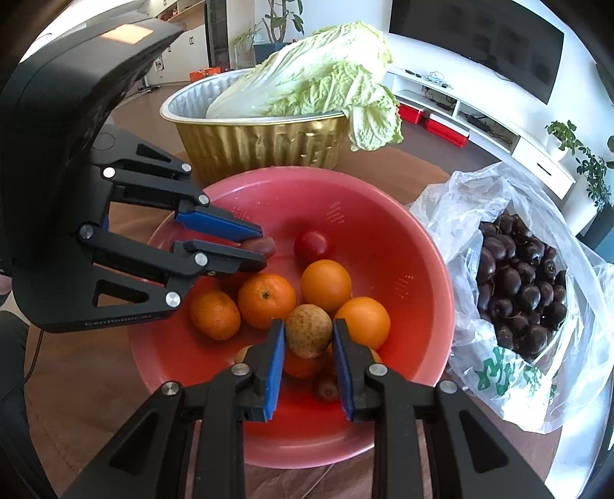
### Width of the round tan speckled fruit @ (307,323) please. (in centimeters)
2.3

### Determine whether the cabbage @ (335,70) or the round tan speckled fruit @ (307,323) is closer to the camera.
round tan speckled fruit

